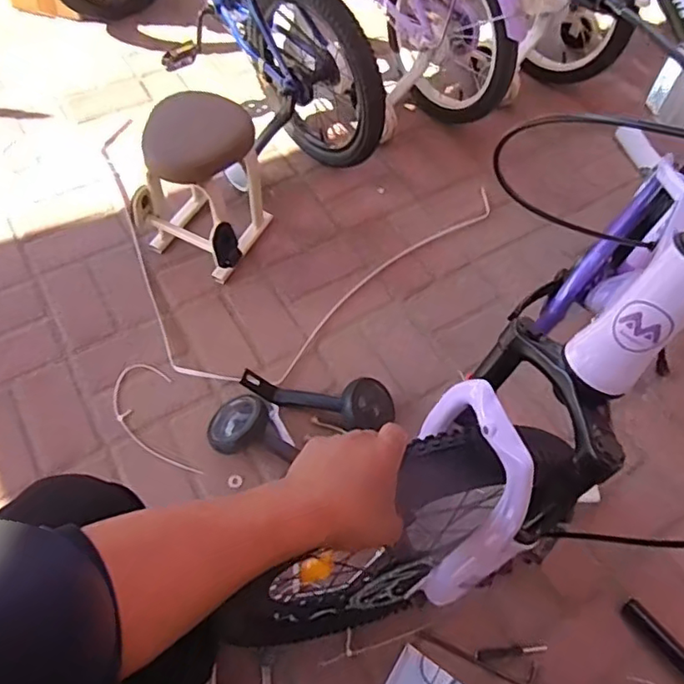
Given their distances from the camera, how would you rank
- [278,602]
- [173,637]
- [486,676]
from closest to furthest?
[173,637] < [278,602] < [486,676]

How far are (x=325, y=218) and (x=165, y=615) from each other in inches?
38.99

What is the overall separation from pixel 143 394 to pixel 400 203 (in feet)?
2.220

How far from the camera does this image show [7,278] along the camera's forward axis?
114.4 cm

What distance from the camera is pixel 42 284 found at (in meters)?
1.134

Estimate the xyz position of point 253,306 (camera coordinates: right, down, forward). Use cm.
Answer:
(-17.3, -7.4, 113.0)

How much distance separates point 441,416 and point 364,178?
33.16 inches

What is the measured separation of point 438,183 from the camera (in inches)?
50.74

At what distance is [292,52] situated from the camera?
3.946 ft

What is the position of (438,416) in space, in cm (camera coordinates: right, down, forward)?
(10.0, 7.5, 59.3)

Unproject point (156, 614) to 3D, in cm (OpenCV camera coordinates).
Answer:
(-11.3, 16.5, 35.9)

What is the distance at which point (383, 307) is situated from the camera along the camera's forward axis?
1141 mm

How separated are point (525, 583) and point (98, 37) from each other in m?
1.561

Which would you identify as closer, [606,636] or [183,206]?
[606,636]

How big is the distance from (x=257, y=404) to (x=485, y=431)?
1.733 ft

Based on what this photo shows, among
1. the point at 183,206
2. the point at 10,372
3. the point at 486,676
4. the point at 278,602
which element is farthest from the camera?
the point at 183,206

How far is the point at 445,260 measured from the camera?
121.5 cm

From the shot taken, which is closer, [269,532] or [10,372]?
[269,532]

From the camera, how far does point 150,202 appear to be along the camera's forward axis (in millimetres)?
1085

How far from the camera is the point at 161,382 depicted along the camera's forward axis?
1.040 meters

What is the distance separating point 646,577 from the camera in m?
0.926

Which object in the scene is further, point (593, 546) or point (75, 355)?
point (75, 355)

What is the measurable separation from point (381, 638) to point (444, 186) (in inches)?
36.10
